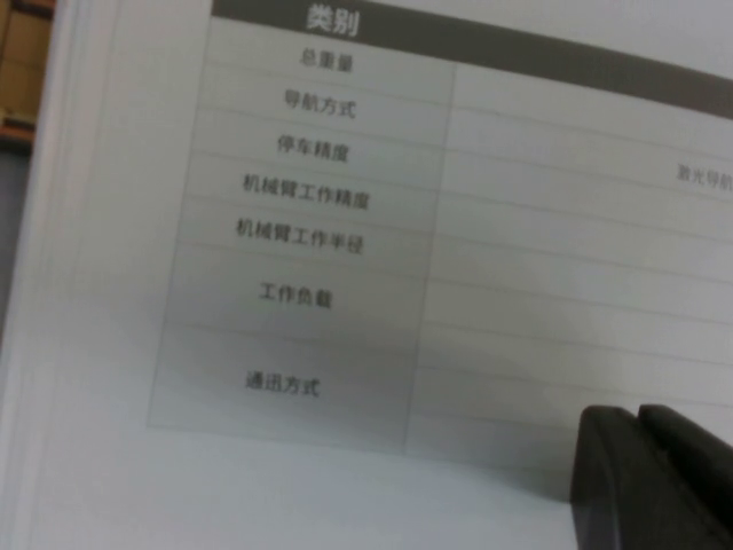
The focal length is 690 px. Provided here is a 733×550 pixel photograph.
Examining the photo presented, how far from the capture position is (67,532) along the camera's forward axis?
4.88 inches

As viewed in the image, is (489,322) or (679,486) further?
(489,322)

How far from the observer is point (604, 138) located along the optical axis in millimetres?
141

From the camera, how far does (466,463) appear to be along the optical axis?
0.131 m

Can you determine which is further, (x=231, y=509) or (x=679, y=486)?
(x=231, y=509)

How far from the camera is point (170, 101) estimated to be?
132 mm

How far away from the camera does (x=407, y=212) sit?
13.4 cm

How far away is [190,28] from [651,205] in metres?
0.097

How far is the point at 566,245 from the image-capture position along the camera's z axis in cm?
13.7

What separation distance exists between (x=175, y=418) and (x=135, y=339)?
0.016 m

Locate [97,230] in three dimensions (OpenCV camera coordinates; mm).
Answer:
(-49, -10, 128)

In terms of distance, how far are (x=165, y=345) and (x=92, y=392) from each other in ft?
0.050

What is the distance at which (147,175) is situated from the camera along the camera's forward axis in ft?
0.427

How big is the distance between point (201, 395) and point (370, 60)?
73 millimetres

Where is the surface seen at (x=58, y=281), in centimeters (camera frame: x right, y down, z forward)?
(-5.5, -0.1, 12.7)

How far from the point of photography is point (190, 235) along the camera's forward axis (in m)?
0.130

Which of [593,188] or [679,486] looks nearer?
[679,486]

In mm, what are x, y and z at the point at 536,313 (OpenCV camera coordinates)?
(34, 6, 135)

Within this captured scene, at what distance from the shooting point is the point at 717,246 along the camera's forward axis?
0.140 metres

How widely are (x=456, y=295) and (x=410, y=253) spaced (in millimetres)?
12

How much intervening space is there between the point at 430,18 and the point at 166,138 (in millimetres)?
57
